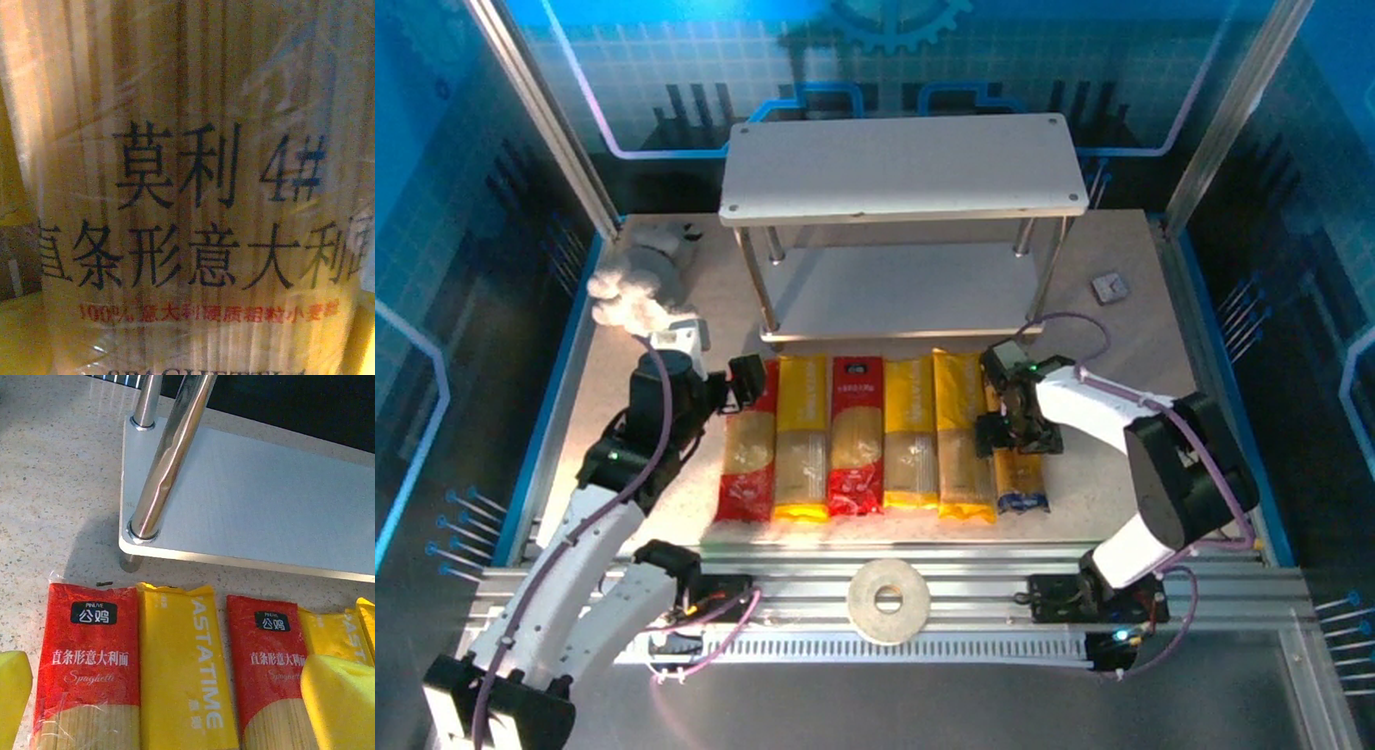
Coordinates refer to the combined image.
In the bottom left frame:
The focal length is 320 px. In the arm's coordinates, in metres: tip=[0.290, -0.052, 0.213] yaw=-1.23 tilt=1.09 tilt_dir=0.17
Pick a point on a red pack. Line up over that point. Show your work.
Red pack: at (92, 669)
Spot straight below the gripper: (93, 727)
Error right in the picture ≈ -0.006 m
Error up in the picture ≈ 0.040 m
Picture right, in the arm's axes = (cos(yaw), sin(yaw)) = (cos(-1.23), sin(-1.23)) = (0.334, -0.942)
Picture up, in the arm's axes = (-sin(yaw), cos(yaw)) = (0.942, 0.334)
Move = error right · picture right + error up · picture up = -0.006 · (0.334, -0.942) + 0.040 · (0.942, 0.334) = (0.036, 0.019) m
Target = tip + move = (0.290, -0.052) + (0.036, 0.019) = (0.326, -0.033) m
Length of the move = √(0.036² + 0.019²) = 0.041 m
Already lined up (within 0.02 m)? 0.041 ≥ 0.02, so no
